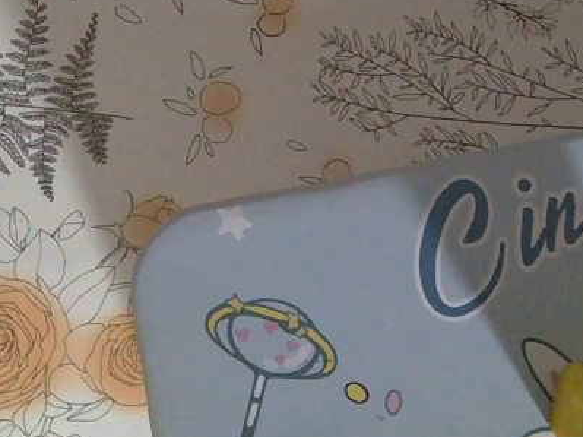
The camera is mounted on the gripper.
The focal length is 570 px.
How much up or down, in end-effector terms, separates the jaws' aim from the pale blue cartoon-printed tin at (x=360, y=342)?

0.4in up.

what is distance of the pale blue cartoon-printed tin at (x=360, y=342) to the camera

3.6in.

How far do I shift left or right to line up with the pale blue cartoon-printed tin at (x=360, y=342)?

0.6in right.

